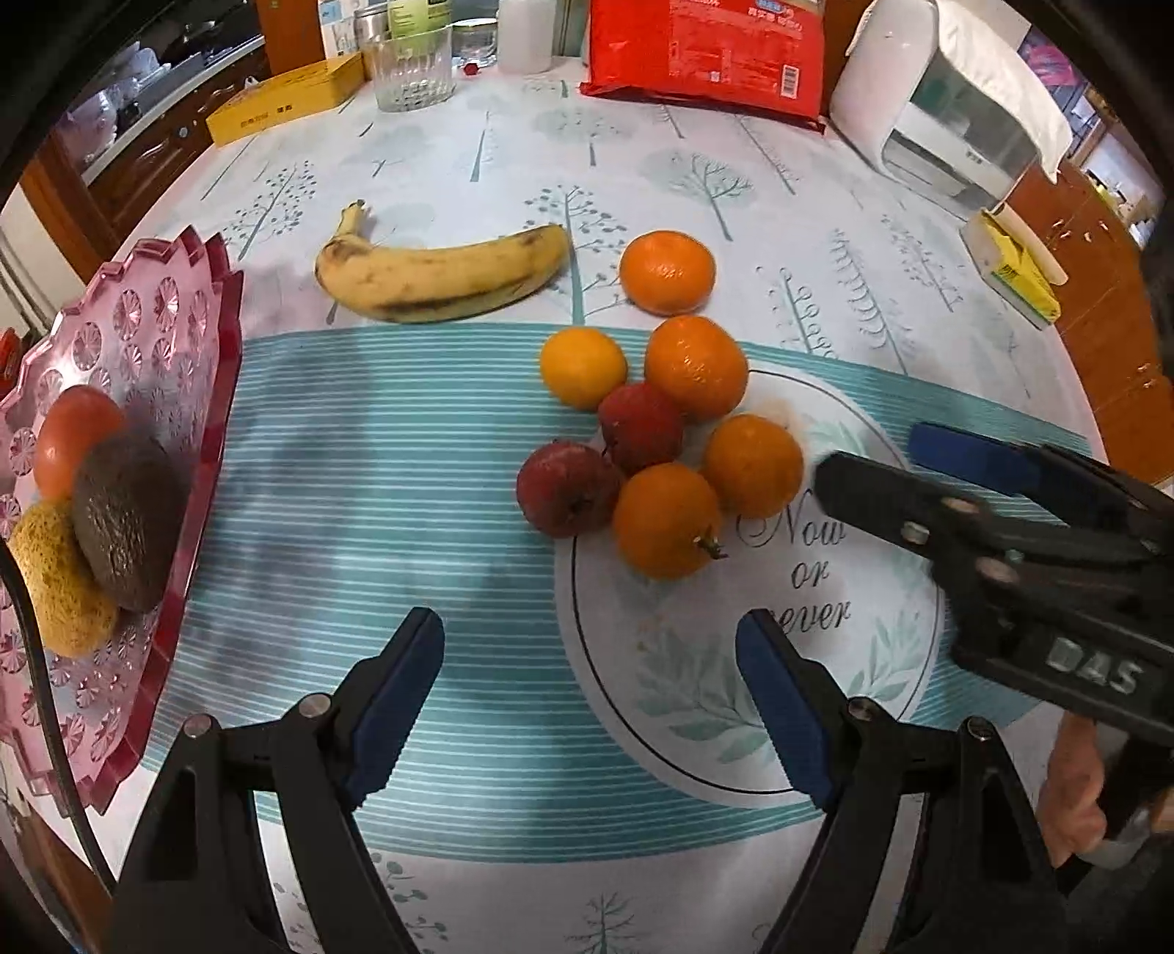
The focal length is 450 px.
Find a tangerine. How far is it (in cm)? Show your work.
Pixel: (695, 362)
Opposite edges: (656, 328), (738, 403)
Size in the image = sqrt((738 - 656)^2 + (403 - 328)^2) = 111 px
Actual size: about 4.4 cm
Depth = focal length * actual size / size in the image = 450 * 4.4 / 111 = 17.8 cm
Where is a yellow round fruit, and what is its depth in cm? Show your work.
Pixel: (580, 362)
Opposite edges: (551, 392), (610, 338)
Size in the image = sqrt((610 - 551)^2 + (392 - 338)^2) = 80 px
Actual size: about 3.2 cm
Depth = focal length * actual size / size in the image = 450 * 3.2 / 80 = 18.0 cm
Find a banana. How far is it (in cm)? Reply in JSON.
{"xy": [381, 282], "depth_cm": 17.0}
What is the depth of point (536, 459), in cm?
15.0
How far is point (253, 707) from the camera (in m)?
0.132
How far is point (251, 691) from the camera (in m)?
0.134
